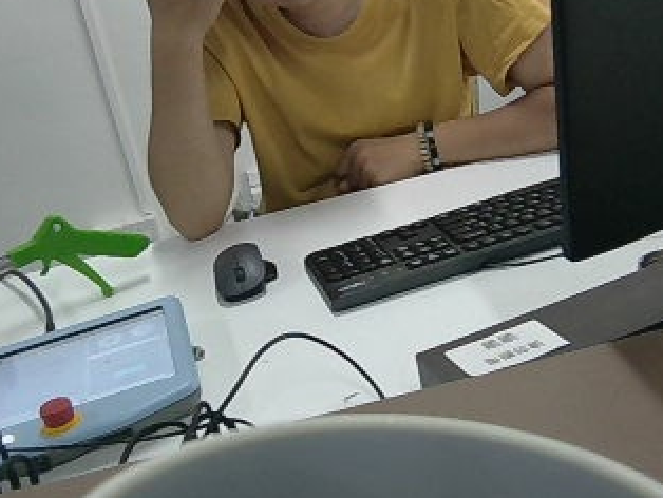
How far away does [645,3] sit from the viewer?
25.20 inches

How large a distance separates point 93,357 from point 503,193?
20.90 inches

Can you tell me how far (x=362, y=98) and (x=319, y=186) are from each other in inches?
5.75

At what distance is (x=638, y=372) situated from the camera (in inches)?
24.08

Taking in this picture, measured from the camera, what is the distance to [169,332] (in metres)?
0.96

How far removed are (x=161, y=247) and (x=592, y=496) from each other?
1.16 meters

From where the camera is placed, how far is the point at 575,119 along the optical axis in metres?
0.65

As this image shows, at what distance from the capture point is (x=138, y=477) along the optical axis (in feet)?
0.46

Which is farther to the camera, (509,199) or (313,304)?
(509,199)

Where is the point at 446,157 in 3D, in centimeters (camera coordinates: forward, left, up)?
(131.6, -15.4, 12.3)

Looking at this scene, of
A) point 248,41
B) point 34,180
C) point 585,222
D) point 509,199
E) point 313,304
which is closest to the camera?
point 585,222

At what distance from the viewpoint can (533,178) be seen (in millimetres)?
1217

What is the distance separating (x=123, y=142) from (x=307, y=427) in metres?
2.41

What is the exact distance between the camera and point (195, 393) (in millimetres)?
862

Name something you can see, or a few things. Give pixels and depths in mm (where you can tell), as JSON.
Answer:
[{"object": "keyboard", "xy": [446, 239], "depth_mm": 1066}, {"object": "yellow shirt", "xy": [343, 93], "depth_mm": 1333}, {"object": "white desk", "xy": [309, 328]}]

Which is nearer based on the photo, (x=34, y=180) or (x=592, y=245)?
(x=592, y=245)

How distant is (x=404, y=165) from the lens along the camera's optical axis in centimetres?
131.8

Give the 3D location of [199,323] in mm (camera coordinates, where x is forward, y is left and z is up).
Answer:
(1044, 142, -81)
